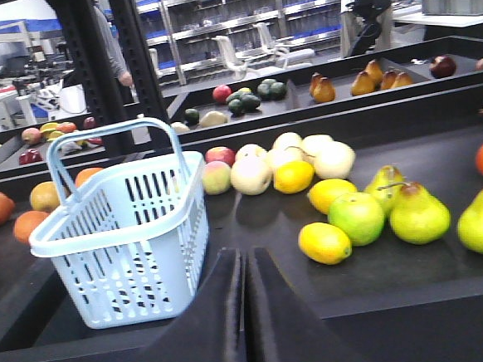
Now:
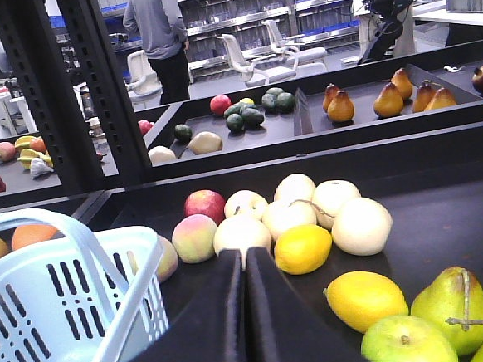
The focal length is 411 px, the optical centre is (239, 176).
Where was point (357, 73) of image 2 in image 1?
[338, 66]
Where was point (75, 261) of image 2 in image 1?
[144, 176]
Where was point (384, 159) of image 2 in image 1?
[355, 123]
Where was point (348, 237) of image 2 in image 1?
[325, 167]
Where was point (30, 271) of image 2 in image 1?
[113, 183]
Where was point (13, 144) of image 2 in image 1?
[39, 130]
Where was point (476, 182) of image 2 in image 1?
[420, 136]
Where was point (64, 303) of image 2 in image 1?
[134, 206]
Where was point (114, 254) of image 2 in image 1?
[170, 170]
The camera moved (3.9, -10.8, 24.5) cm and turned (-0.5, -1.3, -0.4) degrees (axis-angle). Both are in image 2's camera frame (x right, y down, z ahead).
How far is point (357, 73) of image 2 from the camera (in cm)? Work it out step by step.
In image 1: (338, 66)
Lens distortion: small
With the camera's turn undone = (338, 66) rotated by (0.5, 1.3, 0.4) degrees = (349, 62)
Disparity in y = 62 - 73 = -11 px
Pixels from centre = 62 - 176 = -114 px
Depth = (focal length * move down - pixels from centre * move ahead) / disparity = (411 * (-10.8) - (-114) * 24.5) / (-11) = (-4438.8 - (-2793)) / (-11) = -1645.8 / (-11) = 149.6 cm
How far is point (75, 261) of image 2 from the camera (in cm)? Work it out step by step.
In image 1: (144, 176)
Lens distortion: small
With the camera's turn undone = (144, 176) rotated by (0.5, 1.3, 0.4) degrees = (154, 172)
Disparity in y = 172 - 261 = -89 px
Pixels from centre = 172 - 176 = -4 px
Depth = (focal length * move down - pixels from centre * move ahead) / disparity = (411 * (-10.8) - (-4) * 24.5) / (-89) = (-4438.8 - (-98)) / (-89) = -4340.8 / (-89) = 48.8 cm
